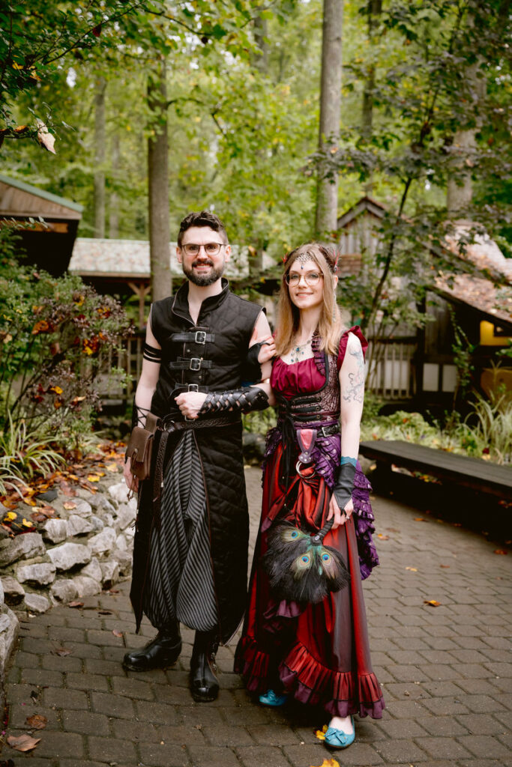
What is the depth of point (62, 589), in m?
3.939
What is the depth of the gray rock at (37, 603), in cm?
372.5
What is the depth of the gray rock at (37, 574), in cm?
376.2
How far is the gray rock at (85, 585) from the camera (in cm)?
412.9
